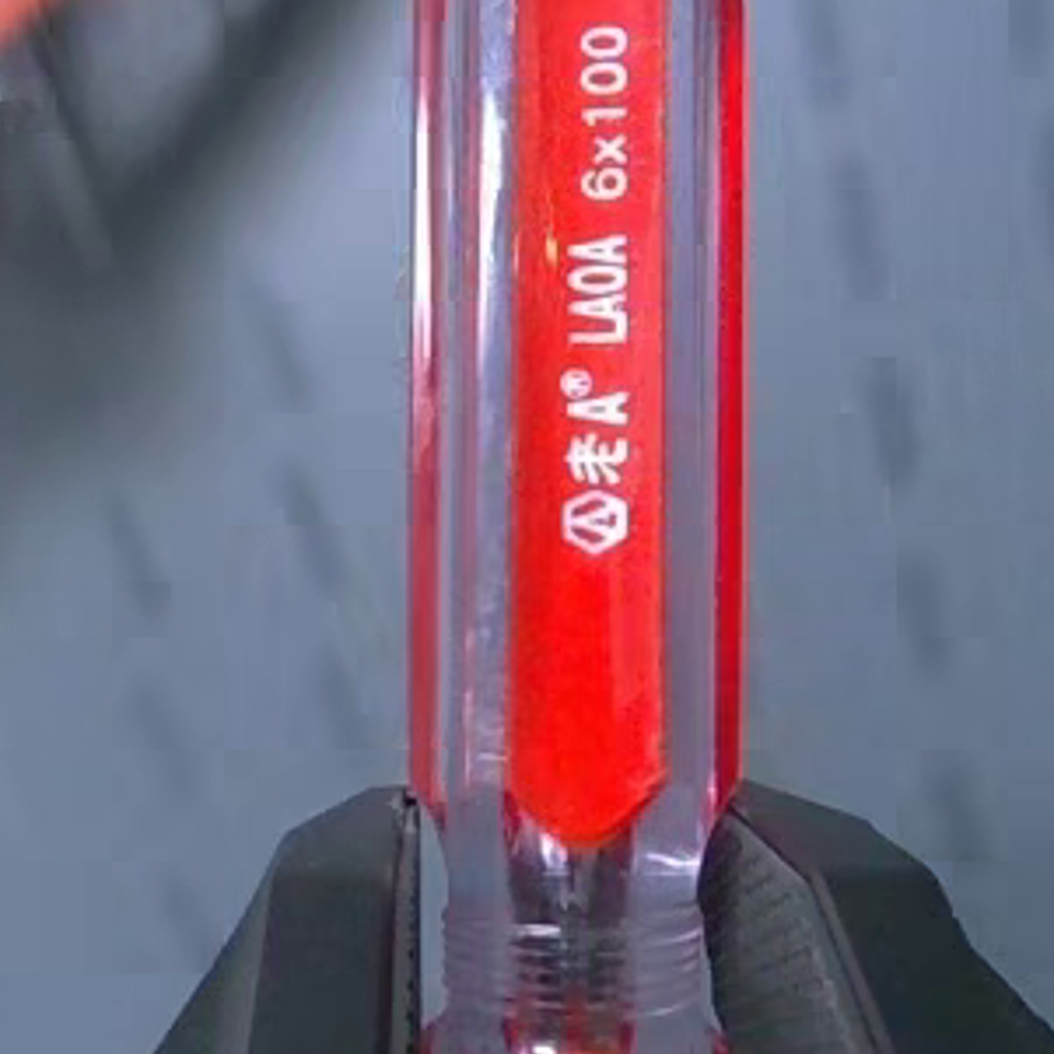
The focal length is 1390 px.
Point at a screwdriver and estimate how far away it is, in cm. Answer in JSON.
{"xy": [576, 257], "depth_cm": 8.9}
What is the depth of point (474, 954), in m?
0.093
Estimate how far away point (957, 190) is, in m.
0.152
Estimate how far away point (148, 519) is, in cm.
15.4
